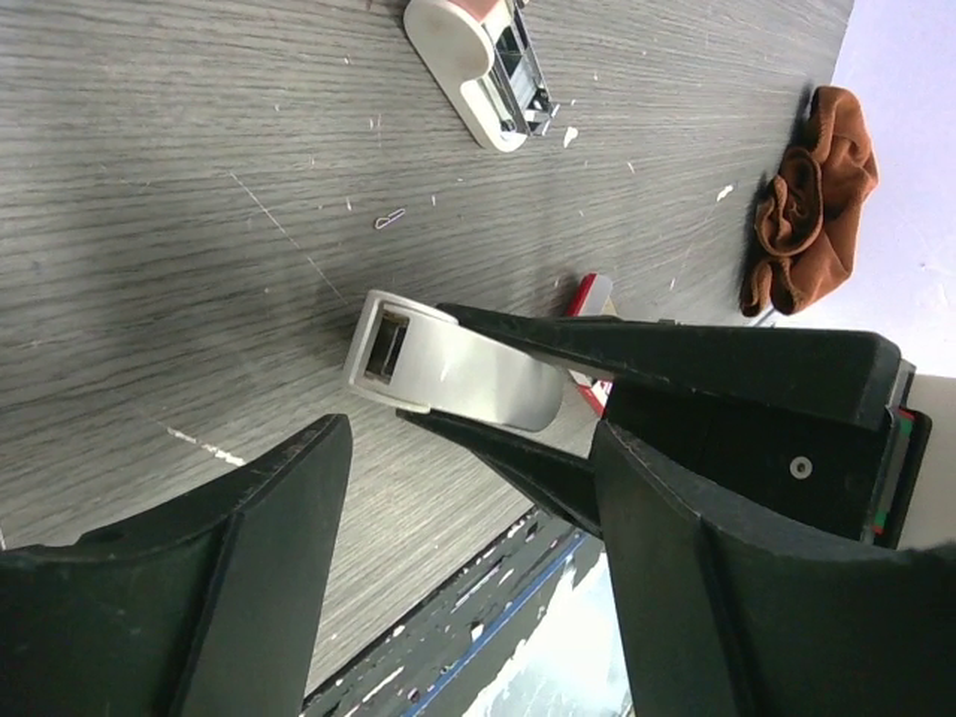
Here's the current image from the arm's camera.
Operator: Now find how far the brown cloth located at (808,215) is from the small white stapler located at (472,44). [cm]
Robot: 46.4 centimeters
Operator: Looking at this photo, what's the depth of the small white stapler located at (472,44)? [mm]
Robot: 147 millimeters
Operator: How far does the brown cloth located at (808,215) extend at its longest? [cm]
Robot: 19.8 centimeters
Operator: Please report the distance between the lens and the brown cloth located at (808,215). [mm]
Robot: 507 millimeters
